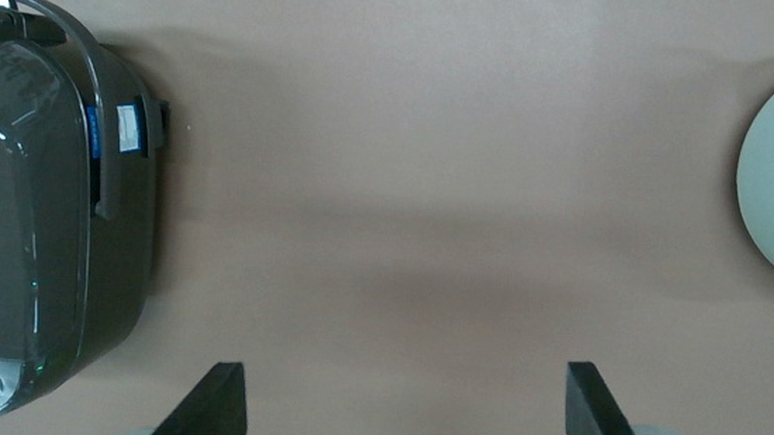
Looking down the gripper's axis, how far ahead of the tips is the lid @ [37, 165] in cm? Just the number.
28.5
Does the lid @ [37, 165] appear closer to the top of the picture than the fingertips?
yes
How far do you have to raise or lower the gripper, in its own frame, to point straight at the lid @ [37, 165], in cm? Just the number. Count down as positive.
-3.9
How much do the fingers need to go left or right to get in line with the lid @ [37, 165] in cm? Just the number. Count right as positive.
-32.3
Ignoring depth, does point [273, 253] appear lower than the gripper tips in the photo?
no
